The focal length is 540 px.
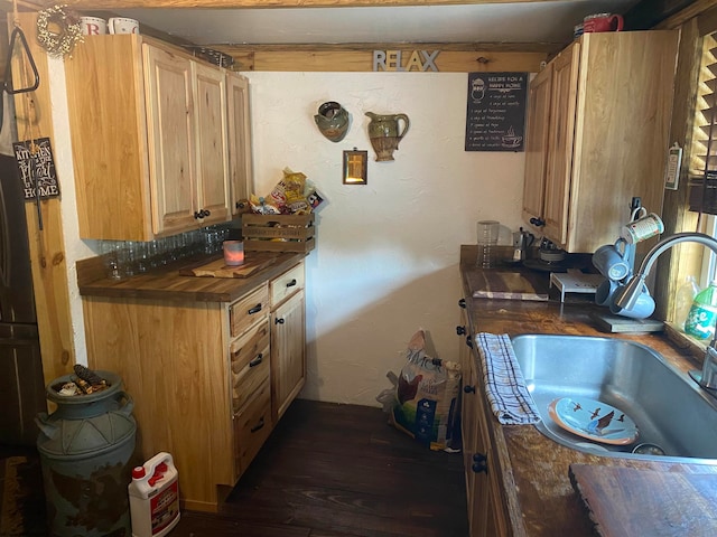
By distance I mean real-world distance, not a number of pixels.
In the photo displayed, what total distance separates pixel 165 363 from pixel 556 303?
1.64 metres

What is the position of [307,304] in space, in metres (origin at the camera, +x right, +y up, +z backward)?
(-0.31, -0.22, -3.31)

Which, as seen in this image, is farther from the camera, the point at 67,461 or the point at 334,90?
the point at 334,90

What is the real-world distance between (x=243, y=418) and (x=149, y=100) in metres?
1.38

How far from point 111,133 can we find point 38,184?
0.33 m

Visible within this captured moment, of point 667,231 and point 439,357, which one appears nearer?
point 667,231

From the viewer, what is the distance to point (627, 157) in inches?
76.9

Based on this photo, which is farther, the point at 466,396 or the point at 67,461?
the point at 466,396

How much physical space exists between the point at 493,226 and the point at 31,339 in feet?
7.86

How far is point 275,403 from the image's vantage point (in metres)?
2.78

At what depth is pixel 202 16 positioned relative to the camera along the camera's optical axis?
7.89 feet

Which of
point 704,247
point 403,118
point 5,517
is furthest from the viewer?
point 403,118

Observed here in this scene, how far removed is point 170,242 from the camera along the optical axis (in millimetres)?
2766

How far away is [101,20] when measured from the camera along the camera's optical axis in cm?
210

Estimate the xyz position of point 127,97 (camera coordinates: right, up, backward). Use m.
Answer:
(-0.89, 0.66, -2.08)

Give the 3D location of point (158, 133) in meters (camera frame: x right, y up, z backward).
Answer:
(-0.80, 0.54, -2.17)

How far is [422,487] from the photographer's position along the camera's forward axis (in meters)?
2.51

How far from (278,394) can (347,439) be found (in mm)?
469

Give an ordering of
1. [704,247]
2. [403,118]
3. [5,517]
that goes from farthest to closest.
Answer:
1. [403,118]
2. [5,517]
3. [704,247]

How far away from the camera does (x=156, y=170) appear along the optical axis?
7.11 ft

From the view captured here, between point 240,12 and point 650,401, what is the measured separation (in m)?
2.18

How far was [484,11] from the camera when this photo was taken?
2299 mm

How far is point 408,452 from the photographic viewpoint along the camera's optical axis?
9.18 ft
